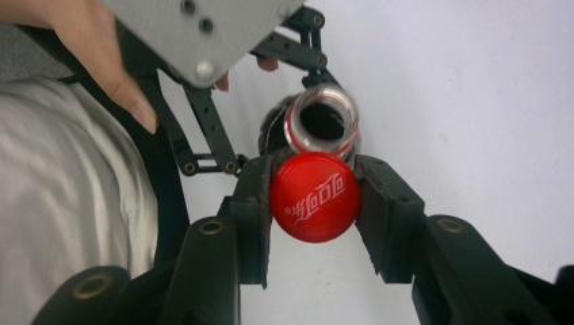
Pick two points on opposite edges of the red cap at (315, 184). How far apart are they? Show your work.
Physical span: about 2.8 cm
Opposite edges: (315, 152), (315, 241)
Apparent span = 241 - 152 = 89 px
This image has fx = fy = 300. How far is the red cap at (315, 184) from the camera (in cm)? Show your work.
Distance = focal length * physical span / apparent span = 300 * 2.8 / 89 = 9.4 cm
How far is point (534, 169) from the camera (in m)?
0.298
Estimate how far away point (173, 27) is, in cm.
9.2
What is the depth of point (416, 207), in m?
0.073
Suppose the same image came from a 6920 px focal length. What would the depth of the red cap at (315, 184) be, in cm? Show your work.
Distance = focal length * physical span / apparent span = 6920 * 2.8 / 89 = 217.7 cm
